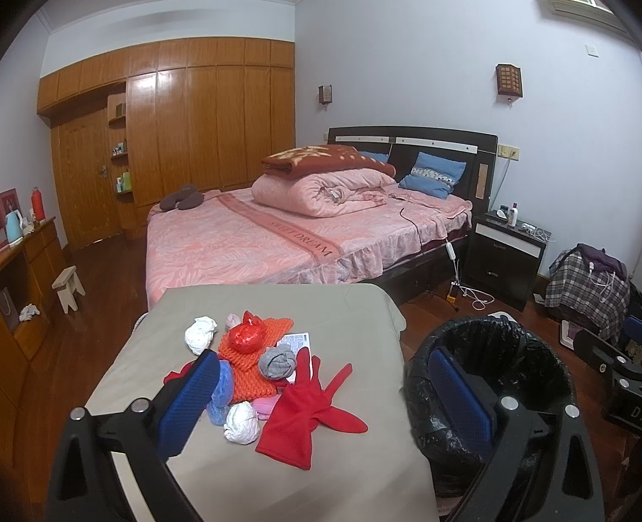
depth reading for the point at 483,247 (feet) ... 4.5
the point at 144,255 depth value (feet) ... 7.2
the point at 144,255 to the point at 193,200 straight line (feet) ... 3.5
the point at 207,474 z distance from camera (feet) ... 0.7
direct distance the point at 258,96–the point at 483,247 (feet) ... 10.4
